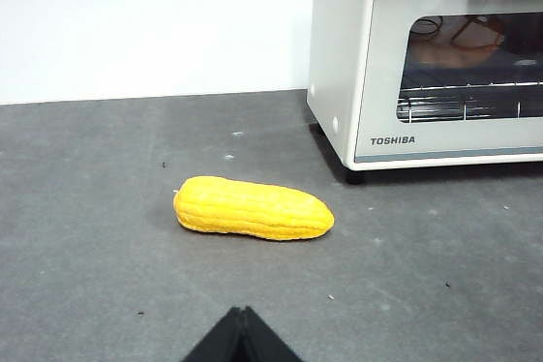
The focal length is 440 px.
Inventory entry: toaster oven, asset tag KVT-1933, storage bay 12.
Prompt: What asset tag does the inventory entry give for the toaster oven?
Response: The asset tag given is KVT-1933.

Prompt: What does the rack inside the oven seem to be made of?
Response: Metal.

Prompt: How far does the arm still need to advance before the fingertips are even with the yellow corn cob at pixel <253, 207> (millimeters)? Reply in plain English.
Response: The forward offset of the yellow corn cob at pixel <253, 207> from the gripper's fingertips along the tool axis is 232 mm.

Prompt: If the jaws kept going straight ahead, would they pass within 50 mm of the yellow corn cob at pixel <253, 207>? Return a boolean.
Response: true

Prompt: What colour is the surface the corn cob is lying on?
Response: Dark grey.

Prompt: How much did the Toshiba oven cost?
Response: Can't tell from the photo.

